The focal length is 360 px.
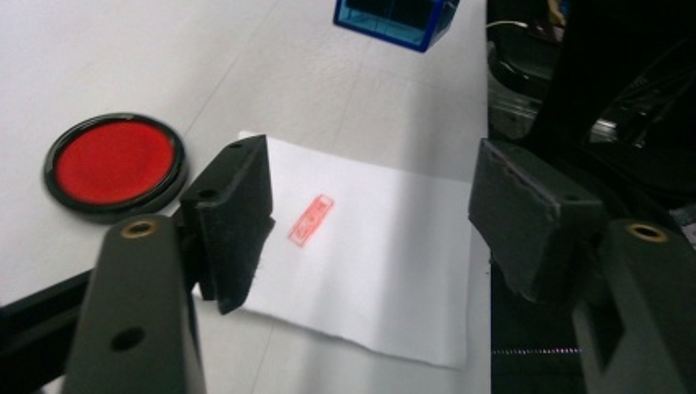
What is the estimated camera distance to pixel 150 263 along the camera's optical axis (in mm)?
68

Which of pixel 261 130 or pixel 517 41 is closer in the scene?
pixel 261 130

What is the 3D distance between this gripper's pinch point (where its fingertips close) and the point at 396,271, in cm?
9.9

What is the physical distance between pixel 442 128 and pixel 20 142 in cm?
26.6

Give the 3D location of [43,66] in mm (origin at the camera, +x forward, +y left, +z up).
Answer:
(237, 204, 88)

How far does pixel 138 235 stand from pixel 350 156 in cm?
16.8

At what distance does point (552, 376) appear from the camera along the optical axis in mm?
188

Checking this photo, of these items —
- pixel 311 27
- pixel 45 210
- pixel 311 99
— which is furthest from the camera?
pixel 311 27

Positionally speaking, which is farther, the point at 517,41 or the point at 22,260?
the point at 517,41

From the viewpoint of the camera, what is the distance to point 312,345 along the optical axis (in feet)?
0.552

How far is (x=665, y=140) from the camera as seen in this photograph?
342mm

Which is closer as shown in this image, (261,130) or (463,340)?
(463,340)

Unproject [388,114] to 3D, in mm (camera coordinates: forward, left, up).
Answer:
(262, -29, 61)

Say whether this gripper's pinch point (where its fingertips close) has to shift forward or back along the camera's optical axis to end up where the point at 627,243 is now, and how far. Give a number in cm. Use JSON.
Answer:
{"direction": "back", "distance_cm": 4.0}

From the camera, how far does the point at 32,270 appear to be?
167 millimetres

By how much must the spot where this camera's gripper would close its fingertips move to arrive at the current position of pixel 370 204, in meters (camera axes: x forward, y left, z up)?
(0.107, -0.008, -0.009)

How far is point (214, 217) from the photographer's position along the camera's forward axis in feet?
0.261

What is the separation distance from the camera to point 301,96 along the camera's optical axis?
25.9 centimetres

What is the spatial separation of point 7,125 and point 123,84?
0.220ft

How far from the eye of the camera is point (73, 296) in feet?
0.234

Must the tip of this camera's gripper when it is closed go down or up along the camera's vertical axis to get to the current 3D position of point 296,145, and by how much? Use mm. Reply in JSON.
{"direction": "up", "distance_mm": 29}

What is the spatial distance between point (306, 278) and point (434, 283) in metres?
0.069

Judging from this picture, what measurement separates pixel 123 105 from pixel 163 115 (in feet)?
0.086

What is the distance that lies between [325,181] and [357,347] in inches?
3.81

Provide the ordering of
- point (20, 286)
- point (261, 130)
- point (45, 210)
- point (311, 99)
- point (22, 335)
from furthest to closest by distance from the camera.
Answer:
1. point (311, 99)
2. point (261, 130)
3. point (45, 210)
4. point (20, 286)
5. point (22, 335)

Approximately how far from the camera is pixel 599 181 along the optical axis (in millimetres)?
286

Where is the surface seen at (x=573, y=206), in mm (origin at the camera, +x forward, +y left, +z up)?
(74, -47, -2)
